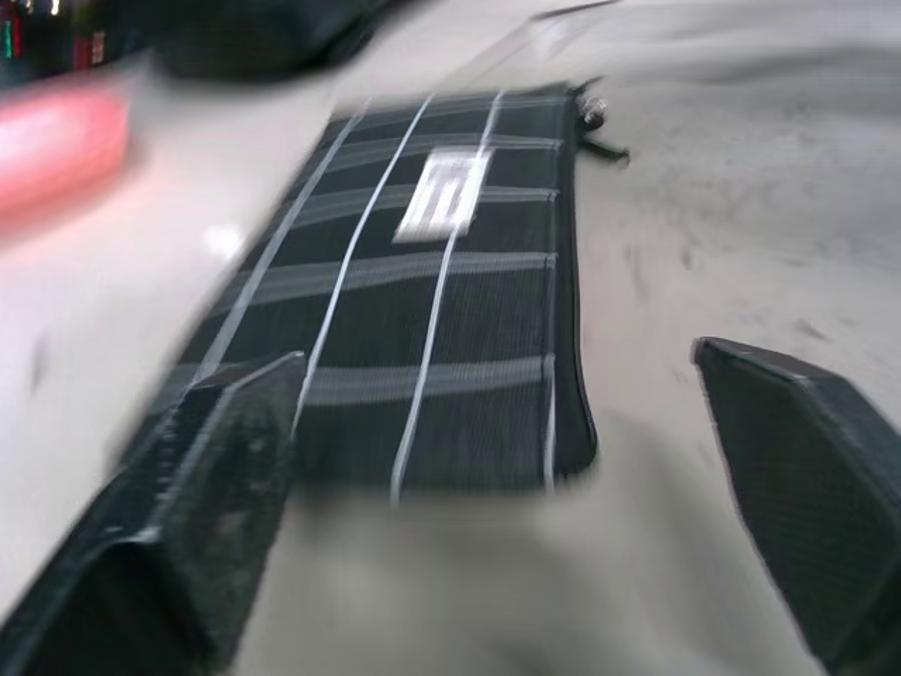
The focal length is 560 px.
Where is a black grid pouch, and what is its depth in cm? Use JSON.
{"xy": [439, 344], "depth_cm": 13.8}
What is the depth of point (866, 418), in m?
0.065
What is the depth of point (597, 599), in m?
0.103
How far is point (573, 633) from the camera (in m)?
0.100
